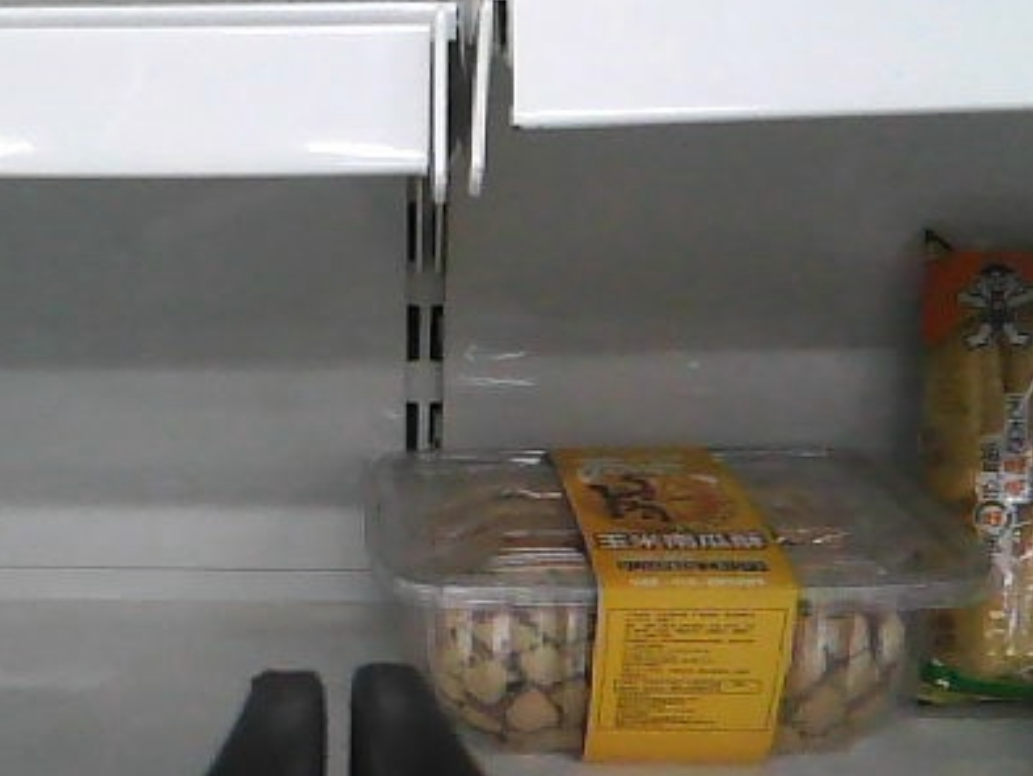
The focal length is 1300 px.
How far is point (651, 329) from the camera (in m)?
0.612
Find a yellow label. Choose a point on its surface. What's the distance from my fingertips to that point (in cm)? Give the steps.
Where the fingertips would meet: at (333, 765), depth ≈ 12.0 cm
Yellow label: at (669, 601), depth ≈ 48.2 cm
Forward = object depth - fingertip depth = 48.2 - 12.0 = 36.2 cm
Right of the fingertips ≈ 12.5 cm
Down from the fingertips ≈ 2.9 cm
Total distance = √(forward² + right² + down²) = √(36.2² + 12.5² + 2.9²) = 38.4 cm
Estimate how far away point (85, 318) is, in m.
0.626
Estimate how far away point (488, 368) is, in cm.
62.4
